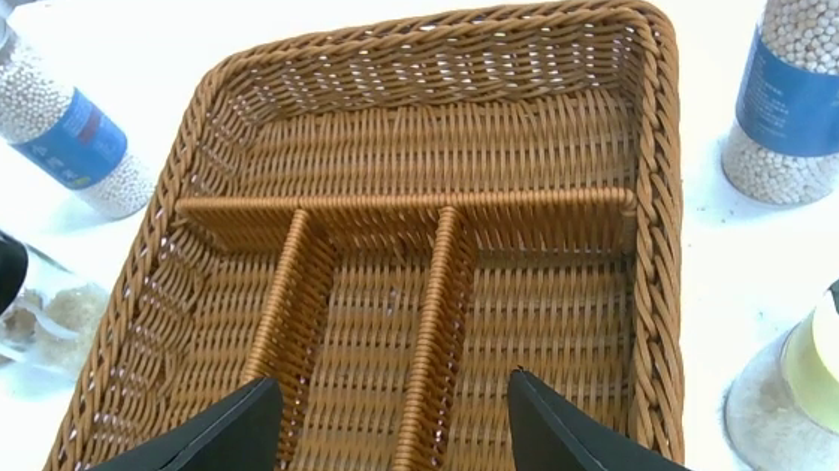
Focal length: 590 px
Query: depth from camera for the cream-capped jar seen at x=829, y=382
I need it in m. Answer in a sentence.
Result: In camera coordinates, the cream-capped jar seen at x=829, y=382 has a depth of 0.171 m.
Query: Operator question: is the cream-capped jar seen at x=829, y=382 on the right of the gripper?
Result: Yes
